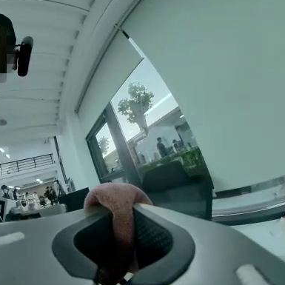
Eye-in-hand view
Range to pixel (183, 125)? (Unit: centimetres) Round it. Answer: Roughly 82 centimeters from the viewpoint.
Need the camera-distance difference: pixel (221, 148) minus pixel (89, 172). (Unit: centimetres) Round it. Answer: Close to -123 centimeters.
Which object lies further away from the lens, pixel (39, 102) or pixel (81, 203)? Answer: Pixel (39, 102), by depth.
